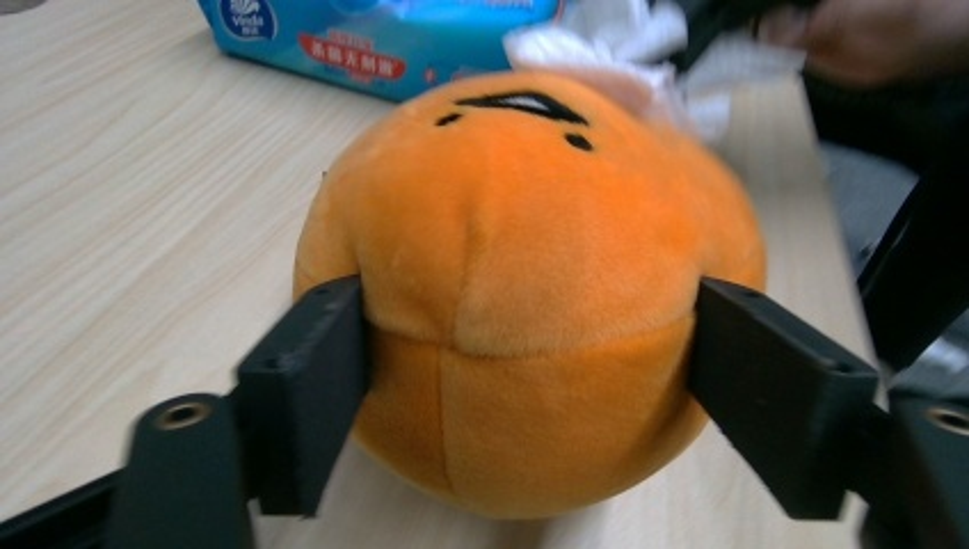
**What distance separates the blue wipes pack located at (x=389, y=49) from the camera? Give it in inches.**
approx. 10.1 inches

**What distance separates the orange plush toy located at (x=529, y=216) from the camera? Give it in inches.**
approx. 3.0 inches

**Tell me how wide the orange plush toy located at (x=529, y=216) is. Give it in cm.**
approx. 7.6 centimetres

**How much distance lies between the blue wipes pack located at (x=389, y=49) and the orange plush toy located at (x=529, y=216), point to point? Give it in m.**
approx. 0.218 metres

